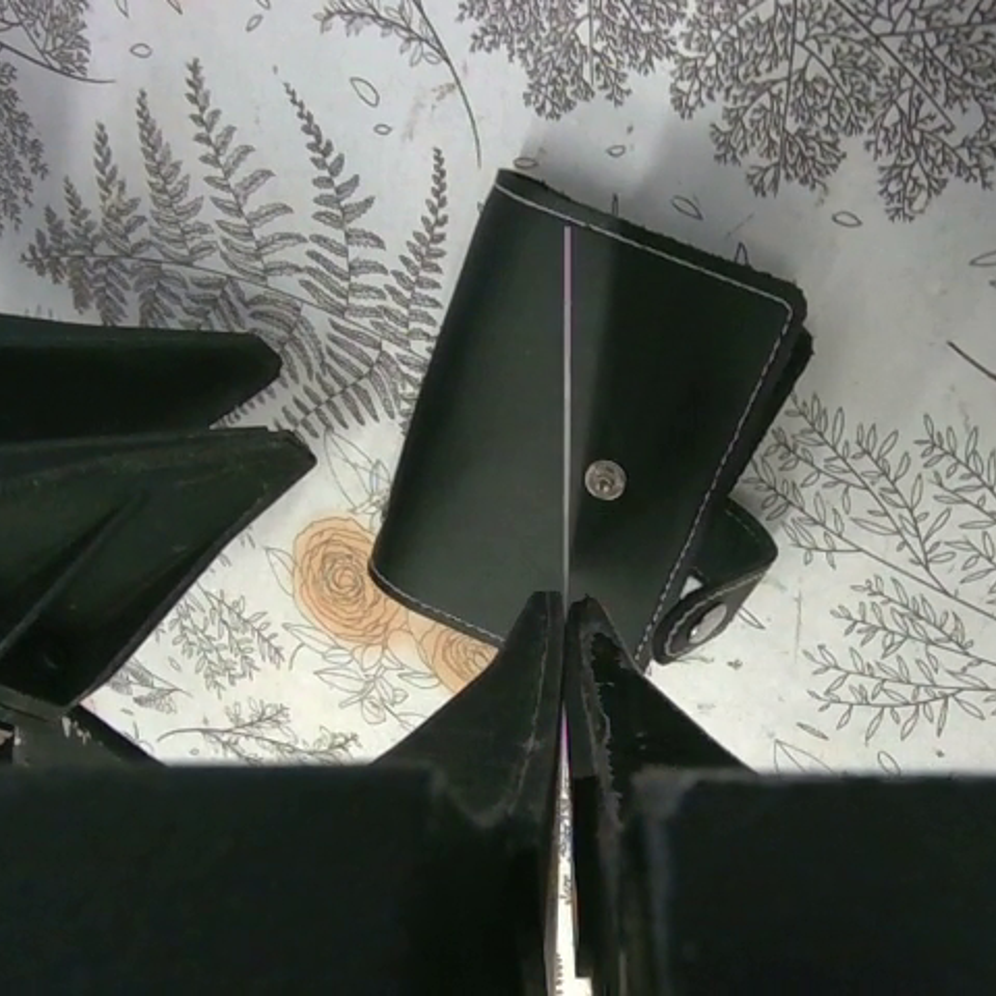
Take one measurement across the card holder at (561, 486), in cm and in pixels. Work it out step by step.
Real size ≈ 7.3 cm
Edges: (423, 381), (731, 485)
Size in the image = sqrt((731 - 423)^2 + (485 - 381)^2) = 325 px
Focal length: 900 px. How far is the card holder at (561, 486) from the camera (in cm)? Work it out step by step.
Depth = focal length * real size / size in the image = 900 * 7.3 / 325 = 20.2 cm
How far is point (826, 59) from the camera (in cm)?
17.0
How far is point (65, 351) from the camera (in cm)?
20.3
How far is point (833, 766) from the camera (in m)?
0.217
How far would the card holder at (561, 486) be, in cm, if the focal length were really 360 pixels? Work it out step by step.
Depth = focal length * real size / size in the image = 360 * 7.3 / 325 = 8.1 cm
